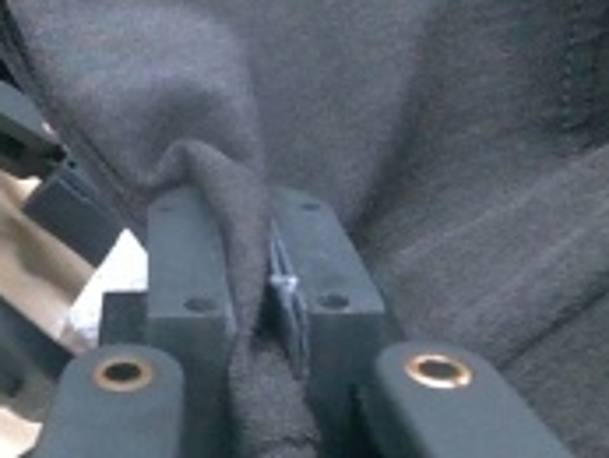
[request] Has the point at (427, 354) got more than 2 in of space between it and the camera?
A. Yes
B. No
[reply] A
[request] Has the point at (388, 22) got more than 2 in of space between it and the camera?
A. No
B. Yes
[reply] B
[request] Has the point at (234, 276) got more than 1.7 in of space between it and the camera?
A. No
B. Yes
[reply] B
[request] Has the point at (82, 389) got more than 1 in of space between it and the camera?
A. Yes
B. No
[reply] A
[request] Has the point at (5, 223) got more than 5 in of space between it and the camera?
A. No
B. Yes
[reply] B
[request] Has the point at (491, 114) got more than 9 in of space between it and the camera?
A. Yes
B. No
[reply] B
